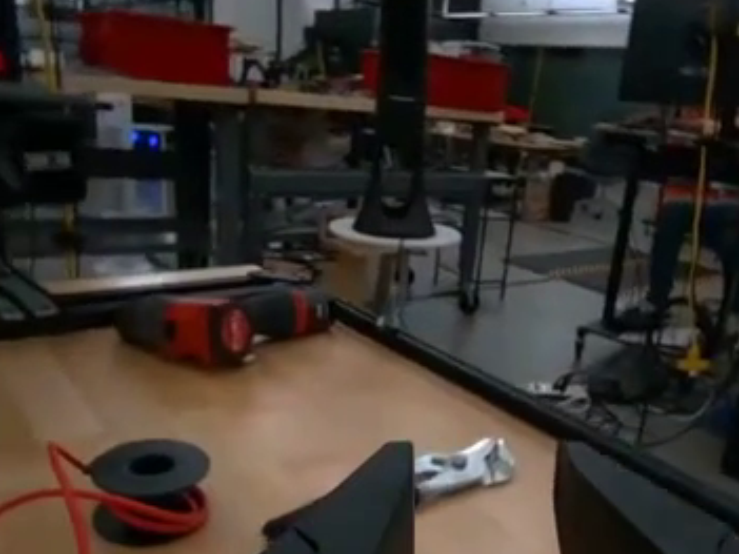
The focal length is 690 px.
how far is the small black spool at pixel [150, 470] in front of gripper along the direction its pointing
[A] 4.6 inches
[B] 15.8 inches
[C] 10.5 inches
[D] 7.0 inches
C
Does the hand have to go higher or lower in its camera image to point at the small black spool at pixel [150, 470]?
[A] up
[B] down
B
Is the small black spool at pixel [150, 470] right of the gripper or left of it?
[A] left
[B] right
A
